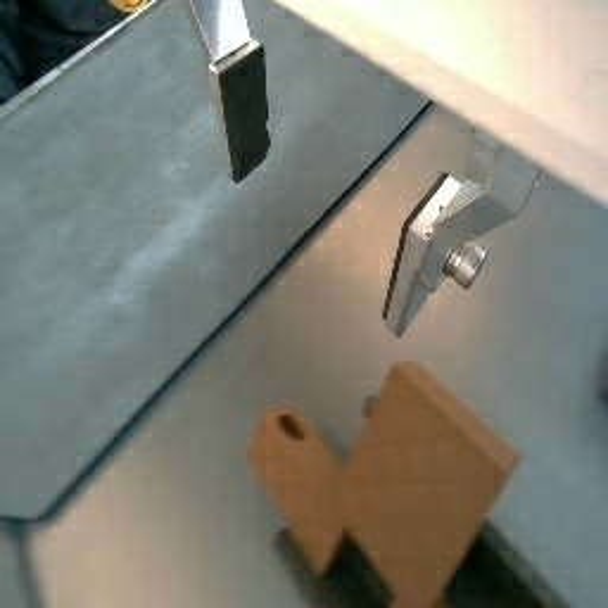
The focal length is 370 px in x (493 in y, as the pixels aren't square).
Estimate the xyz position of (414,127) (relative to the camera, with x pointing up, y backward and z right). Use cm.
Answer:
(14.6, -40.7, 12.9)

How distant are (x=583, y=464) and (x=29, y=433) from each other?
0.386m

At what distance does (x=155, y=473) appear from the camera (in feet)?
0.935

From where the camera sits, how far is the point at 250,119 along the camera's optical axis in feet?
0.504

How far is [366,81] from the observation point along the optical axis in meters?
0.387

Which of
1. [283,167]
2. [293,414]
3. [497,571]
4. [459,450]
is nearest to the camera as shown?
[459,450]

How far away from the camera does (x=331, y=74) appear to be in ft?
1.228

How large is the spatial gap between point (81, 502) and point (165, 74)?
27.6cm

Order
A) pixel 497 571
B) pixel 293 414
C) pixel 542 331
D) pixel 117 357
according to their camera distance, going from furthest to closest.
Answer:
pixel 117 357, pixel 542 331, pixel 293 414, pixel 497 571

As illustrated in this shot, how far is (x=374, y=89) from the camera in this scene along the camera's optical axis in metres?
0.390

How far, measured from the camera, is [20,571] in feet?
0.876

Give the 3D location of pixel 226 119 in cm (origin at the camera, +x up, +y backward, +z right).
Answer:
(5.4, -14.6, -2.8)

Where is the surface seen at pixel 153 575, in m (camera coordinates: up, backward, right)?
(-0.140, -0.251, -0.099)

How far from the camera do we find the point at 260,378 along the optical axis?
0.304 metres

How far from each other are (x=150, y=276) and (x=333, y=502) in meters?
0.209

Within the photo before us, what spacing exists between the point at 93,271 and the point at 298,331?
173 mm

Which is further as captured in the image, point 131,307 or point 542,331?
point 131,307

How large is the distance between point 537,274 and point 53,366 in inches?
15.30

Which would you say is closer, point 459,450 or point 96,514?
point 459,450

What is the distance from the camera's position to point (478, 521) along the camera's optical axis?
0.155m

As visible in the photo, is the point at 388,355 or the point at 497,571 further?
the point at 388,355

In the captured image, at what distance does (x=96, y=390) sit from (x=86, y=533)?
8.0 centimetres

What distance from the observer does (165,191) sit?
1.057 feet
